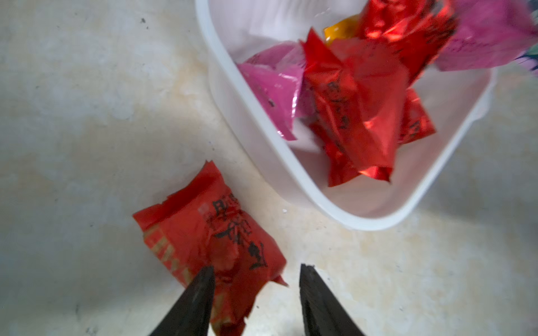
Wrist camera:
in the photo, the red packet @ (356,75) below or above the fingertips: Above.
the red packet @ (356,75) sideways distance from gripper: Right by 50 millimetres.
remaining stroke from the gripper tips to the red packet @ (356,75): 47 millimetres.
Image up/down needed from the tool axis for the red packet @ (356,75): Up.
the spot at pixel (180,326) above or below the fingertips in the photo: Below.
